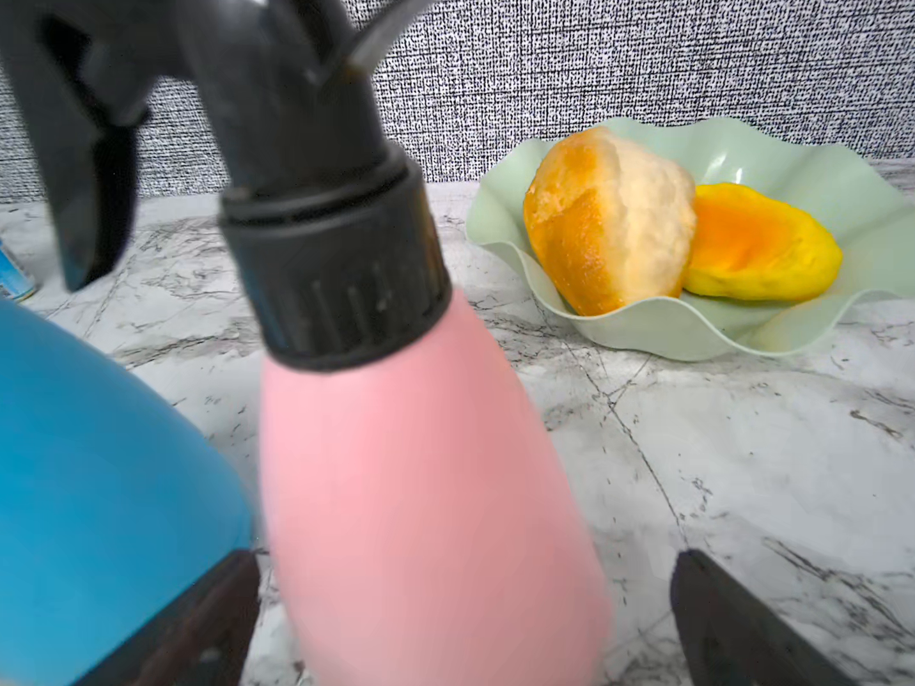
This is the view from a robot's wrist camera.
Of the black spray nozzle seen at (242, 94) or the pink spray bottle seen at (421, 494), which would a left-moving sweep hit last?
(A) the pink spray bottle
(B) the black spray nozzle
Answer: B
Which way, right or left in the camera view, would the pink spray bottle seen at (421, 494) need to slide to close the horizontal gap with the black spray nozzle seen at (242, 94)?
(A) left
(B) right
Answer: A
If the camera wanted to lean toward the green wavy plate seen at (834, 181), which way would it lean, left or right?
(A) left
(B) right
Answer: B
